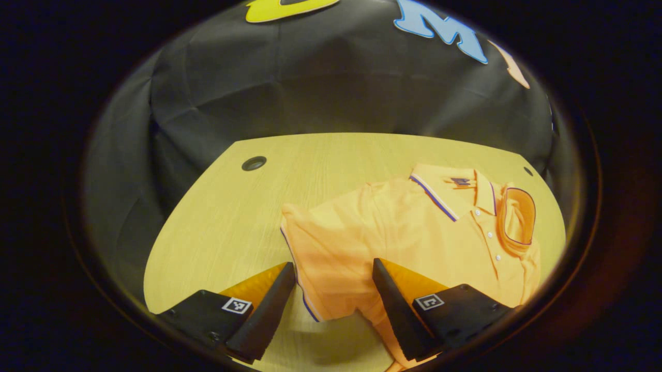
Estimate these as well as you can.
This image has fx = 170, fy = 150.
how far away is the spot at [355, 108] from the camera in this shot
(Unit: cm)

37.0 cm

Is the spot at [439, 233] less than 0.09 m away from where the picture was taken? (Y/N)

N

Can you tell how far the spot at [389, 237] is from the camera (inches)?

6.6 in

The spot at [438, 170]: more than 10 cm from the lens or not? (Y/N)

Y

